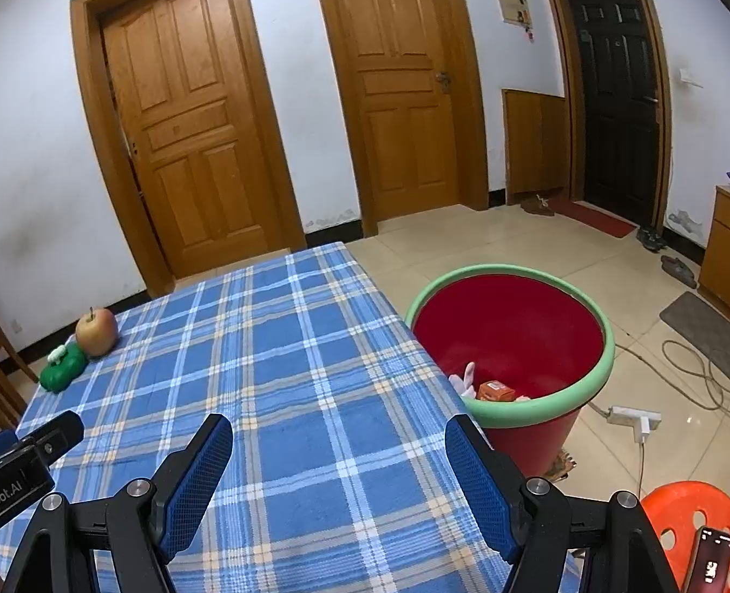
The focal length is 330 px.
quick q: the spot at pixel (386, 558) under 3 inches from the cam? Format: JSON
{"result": false}
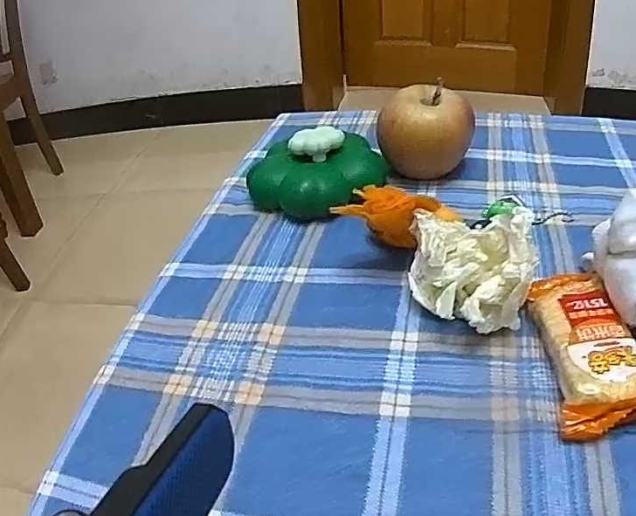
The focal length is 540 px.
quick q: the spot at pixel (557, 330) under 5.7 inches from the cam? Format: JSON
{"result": false}
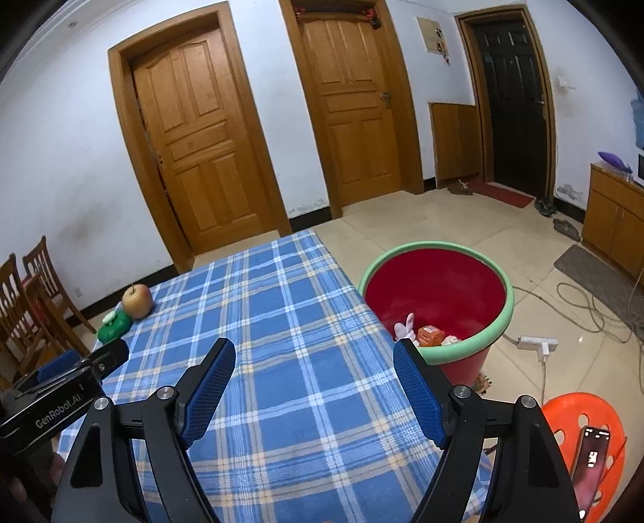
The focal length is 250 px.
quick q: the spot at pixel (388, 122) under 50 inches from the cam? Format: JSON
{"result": false}
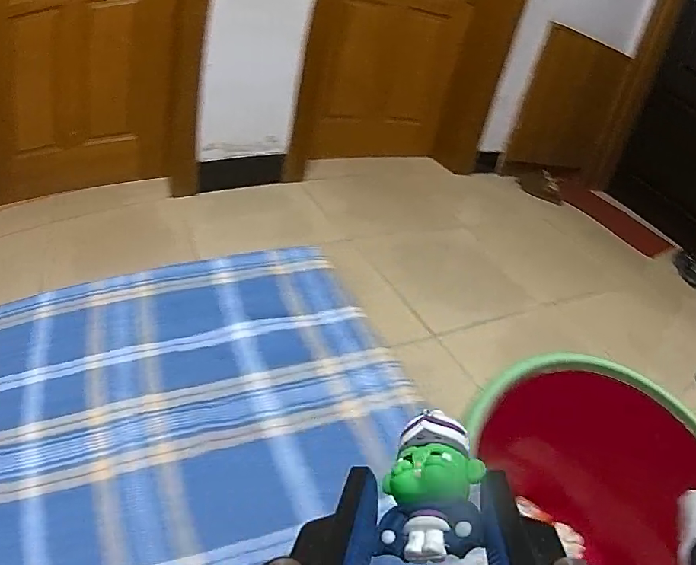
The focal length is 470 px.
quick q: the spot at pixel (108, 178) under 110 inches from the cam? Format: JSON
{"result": true}
